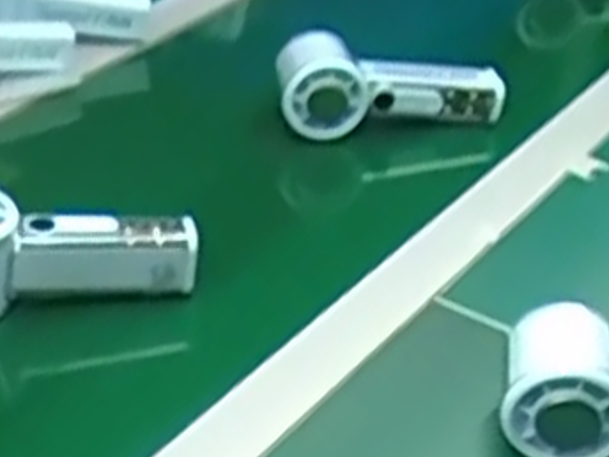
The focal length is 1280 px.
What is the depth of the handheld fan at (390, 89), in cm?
86.5
